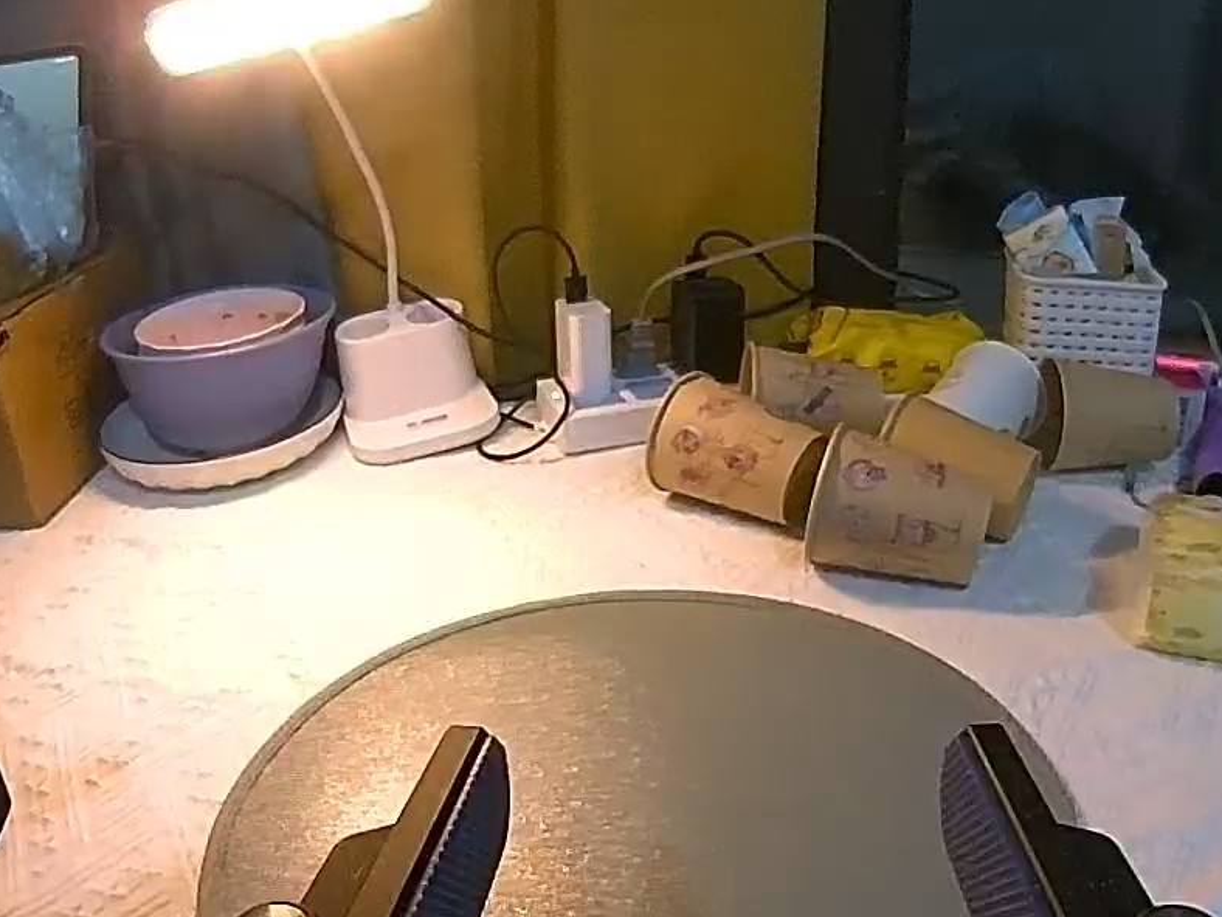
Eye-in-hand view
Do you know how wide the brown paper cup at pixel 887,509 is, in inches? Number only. 2.3
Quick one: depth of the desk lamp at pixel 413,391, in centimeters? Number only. 61.6
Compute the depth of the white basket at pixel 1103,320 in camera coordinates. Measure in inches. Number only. 22.6
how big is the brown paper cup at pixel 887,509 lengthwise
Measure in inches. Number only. 3.3
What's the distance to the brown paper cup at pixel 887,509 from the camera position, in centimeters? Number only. 44.3
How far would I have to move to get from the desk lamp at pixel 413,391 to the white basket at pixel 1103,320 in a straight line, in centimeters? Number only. 45.5
